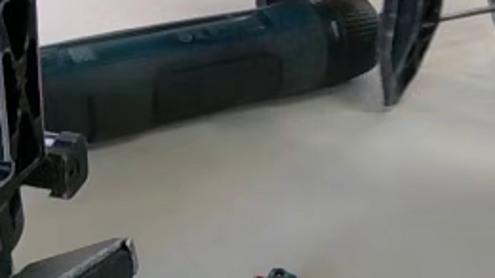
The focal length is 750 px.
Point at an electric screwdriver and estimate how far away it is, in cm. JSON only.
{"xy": [122, 84], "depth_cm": 27.7}
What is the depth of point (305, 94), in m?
0.341
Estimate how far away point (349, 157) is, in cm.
30.0
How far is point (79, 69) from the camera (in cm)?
26.8
